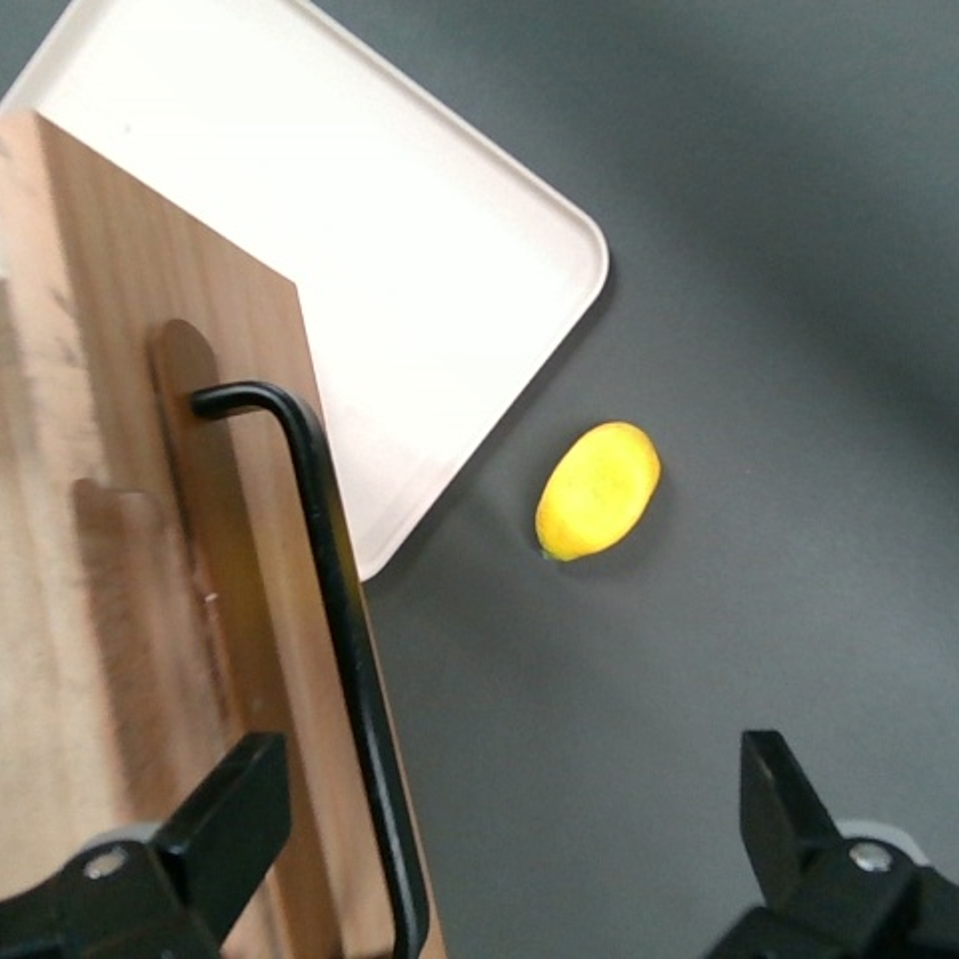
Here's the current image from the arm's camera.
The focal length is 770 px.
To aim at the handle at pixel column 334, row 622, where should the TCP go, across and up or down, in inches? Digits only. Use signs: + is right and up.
-1.9, 0.4

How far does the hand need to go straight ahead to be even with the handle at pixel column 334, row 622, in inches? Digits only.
1.7

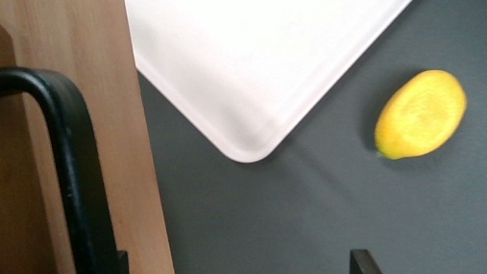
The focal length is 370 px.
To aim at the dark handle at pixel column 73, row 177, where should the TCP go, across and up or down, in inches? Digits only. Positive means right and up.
-1.7, 1.8

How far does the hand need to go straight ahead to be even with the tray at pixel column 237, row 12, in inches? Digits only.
9.0

